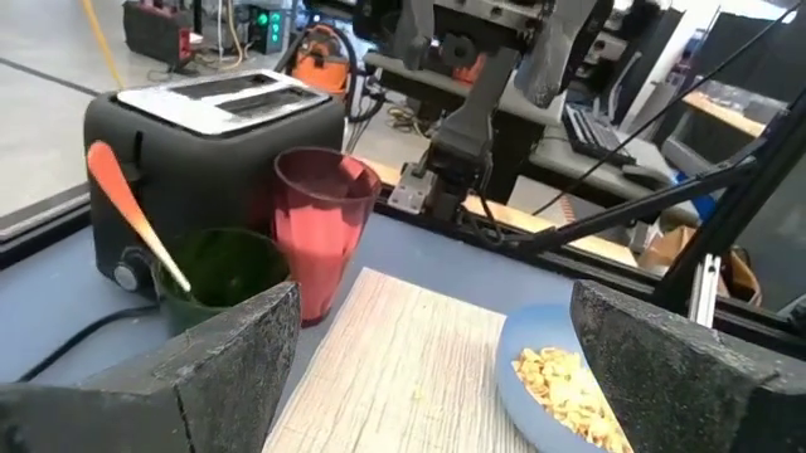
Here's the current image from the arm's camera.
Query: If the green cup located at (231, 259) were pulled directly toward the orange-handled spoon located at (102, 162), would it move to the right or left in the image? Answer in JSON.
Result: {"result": "left"}
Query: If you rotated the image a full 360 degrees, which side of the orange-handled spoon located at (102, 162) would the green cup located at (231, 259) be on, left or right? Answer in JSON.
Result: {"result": "right"}
